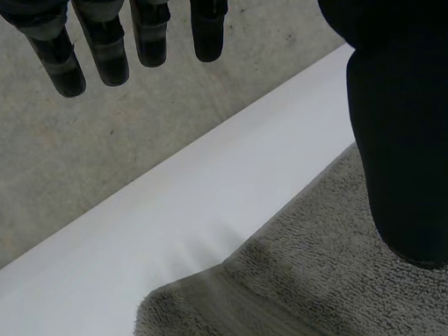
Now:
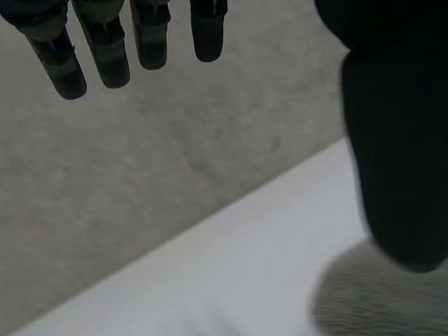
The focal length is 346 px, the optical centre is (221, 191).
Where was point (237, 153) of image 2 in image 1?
[251, 51]
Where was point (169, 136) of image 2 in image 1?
[179, 33]
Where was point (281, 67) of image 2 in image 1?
out of view
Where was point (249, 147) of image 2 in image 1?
[263, 44]
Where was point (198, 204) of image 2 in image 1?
[214, 108]
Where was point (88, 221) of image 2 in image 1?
[104, 127]
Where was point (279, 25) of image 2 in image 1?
out of view
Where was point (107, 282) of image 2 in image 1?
[130, 187]
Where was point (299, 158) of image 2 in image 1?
[317, 55]
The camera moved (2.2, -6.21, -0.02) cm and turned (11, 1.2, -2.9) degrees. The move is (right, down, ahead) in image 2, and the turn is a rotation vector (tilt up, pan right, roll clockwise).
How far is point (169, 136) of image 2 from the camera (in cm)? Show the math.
Same point in image 1: (179, 33)
Lens distortion: small
Without the rotation = (179, 33) rotated by (-11, -1.2, 2.9) degrees = (181, 105)
Disparity in y = 105 - 136 = -31 px
Pixels from centre = 105 - 191 = -86 px
Depth = (focal length * move down - pixels from centre * move ahead) / disparity = (346 * (-6.21) - (-86) * (-0.02)) / (-31) = (-2148.66 - 1.72) / (-31) = -2150.38 / (-31) = 69.4 cm
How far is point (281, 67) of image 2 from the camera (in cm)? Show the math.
Same point in image 1: out of view, so can't triangulate
Estimated depth: about 77.0 cm
